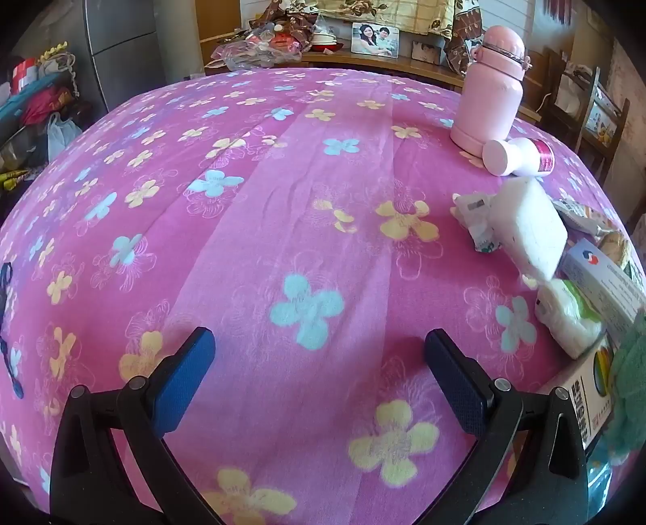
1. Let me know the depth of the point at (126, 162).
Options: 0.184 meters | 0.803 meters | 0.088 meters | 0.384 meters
0.184 meters
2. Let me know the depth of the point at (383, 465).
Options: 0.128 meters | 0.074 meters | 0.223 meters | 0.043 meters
0.074 meters
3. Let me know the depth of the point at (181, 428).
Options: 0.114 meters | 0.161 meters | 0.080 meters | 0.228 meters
0.080 meters
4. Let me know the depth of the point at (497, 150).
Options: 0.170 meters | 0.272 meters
0.170 meters
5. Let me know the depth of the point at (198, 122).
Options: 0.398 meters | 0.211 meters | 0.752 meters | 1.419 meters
0.211 meters
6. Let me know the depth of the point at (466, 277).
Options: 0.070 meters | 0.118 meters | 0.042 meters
0.118 meters
